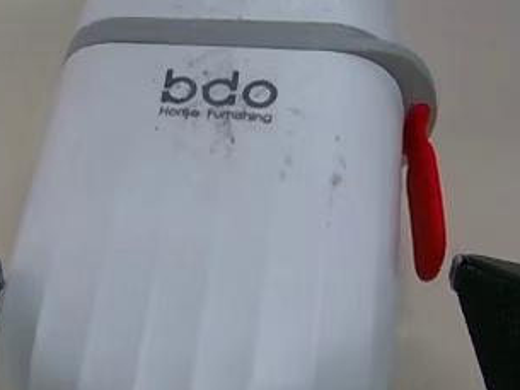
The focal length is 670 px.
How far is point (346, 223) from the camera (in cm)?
9.8
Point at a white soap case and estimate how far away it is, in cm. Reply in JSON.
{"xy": [212, 295], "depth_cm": 9.2}
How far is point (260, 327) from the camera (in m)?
0.090
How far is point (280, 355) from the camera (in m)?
0.088
